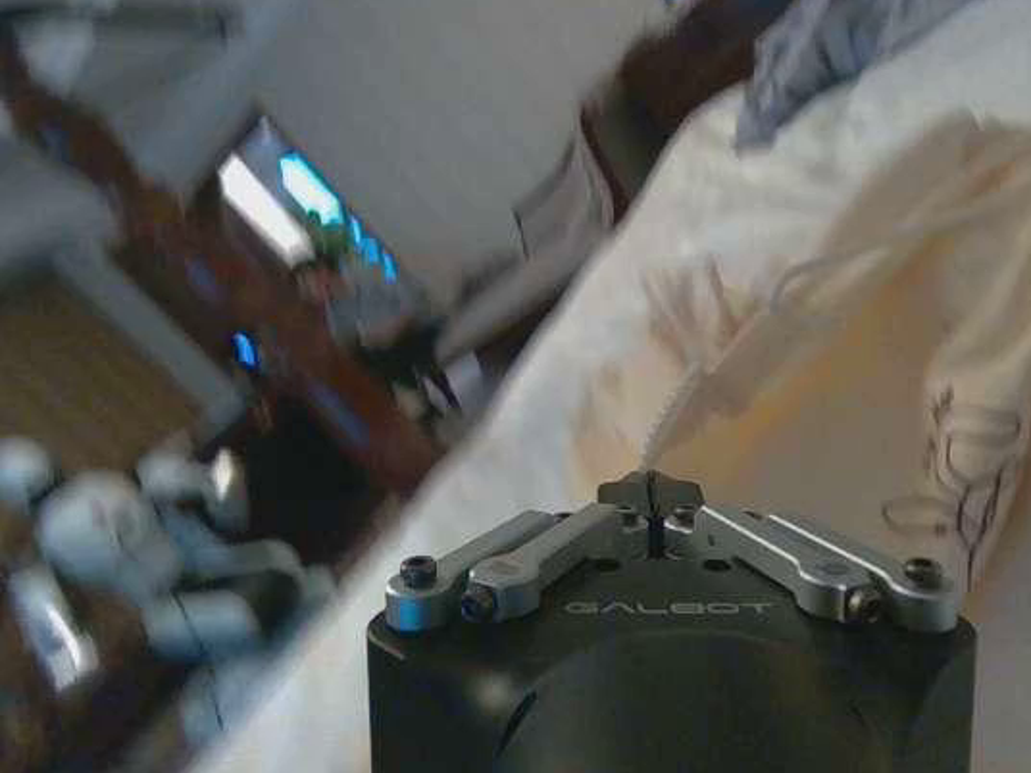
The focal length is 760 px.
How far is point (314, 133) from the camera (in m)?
4.486
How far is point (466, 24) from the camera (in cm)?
385.0
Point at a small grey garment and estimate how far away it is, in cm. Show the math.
Location: (374, 306)
Edge pixels: (366, 264), (387, 332)
Size in pixels = sqrt((387 - 366)**2 + (332 - 264)**2) = 71 px
Physical size ~ 37.9 cm
Depth = focal length * physical size / size in pixels = 760 * 37.9 / 71 = 405.7 cm
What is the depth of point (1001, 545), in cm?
27.8
